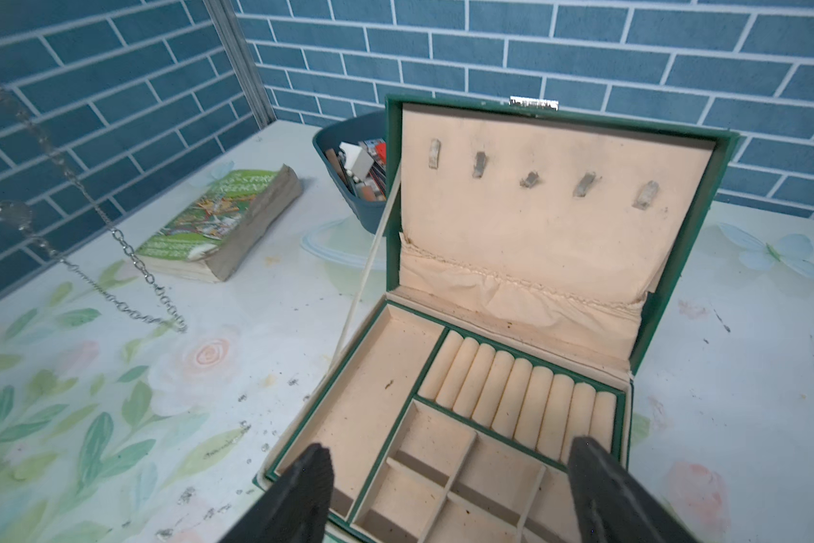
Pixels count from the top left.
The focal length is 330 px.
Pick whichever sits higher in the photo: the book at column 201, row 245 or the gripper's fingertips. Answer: the book at column 201, row 245
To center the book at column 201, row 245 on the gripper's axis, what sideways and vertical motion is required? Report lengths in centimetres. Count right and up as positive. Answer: [-30.2, -7.0]
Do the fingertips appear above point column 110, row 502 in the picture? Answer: yes
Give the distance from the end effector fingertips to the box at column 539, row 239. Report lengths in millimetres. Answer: 207
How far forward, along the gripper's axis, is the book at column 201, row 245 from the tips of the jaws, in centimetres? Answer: 30.7
